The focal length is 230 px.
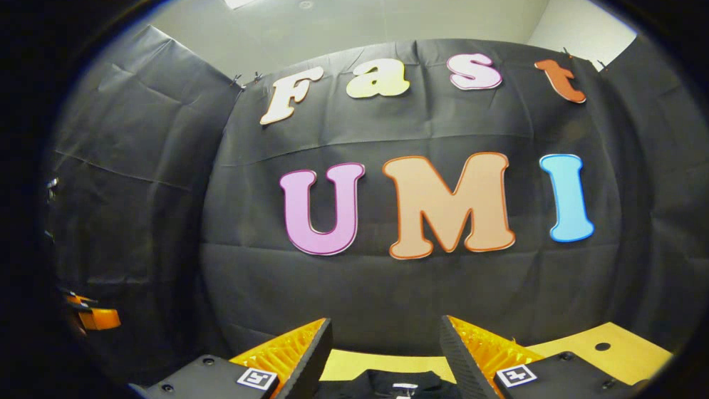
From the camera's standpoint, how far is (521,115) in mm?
555

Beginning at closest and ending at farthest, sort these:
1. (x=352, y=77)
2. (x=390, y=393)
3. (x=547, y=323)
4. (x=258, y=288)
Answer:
1. (x=390, y=393)
2. (x=547, y=323)
3. (x=258, y=288)
4. (x=352, y=77)

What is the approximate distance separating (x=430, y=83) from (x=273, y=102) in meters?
0.62

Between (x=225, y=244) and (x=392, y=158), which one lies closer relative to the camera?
(x=392, y=158)

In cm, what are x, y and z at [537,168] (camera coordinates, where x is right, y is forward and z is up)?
(50.8, 51.5, 12.6)

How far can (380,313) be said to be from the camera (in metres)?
0.57

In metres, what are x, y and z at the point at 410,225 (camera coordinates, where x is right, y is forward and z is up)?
(0.147, 0.597, -0.074)

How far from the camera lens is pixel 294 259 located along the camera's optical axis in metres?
0.68

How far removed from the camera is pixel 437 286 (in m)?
0.54

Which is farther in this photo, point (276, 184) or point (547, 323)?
point (276, 184)

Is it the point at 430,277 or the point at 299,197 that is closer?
the point at 430,277

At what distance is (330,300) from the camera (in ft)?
2.05

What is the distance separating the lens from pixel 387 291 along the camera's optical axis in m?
0.58

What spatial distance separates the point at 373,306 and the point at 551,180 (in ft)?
2.16

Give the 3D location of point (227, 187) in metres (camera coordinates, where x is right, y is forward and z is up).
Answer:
(-0.501, 0.832, 0.072)

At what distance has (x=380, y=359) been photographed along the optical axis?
0.51 meters

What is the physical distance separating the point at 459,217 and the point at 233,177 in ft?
2.65

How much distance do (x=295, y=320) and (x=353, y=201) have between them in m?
0.47

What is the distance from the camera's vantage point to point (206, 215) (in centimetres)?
84.2

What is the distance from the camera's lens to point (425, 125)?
64.7cm

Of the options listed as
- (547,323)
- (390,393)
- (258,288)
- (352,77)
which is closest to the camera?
(390,393)

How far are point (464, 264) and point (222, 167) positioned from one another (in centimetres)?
97.0

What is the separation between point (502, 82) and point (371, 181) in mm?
610
